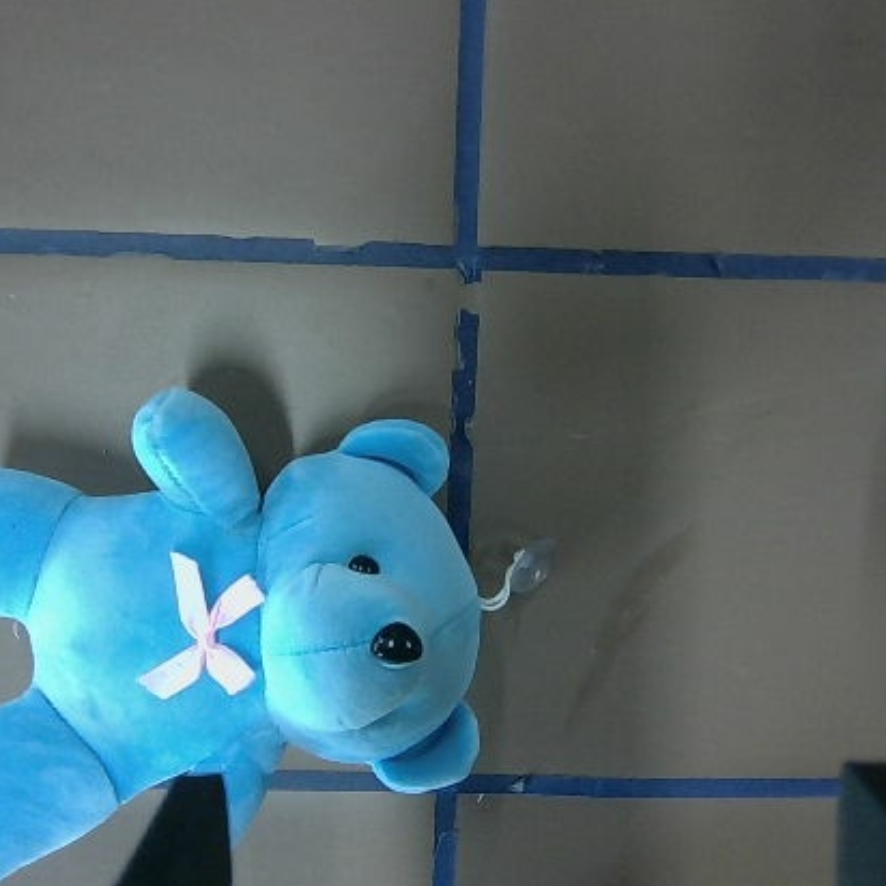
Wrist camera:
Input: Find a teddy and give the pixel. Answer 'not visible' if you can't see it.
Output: (218,635)
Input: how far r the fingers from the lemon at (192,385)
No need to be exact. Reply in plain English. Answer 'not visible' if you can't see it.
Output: not visible
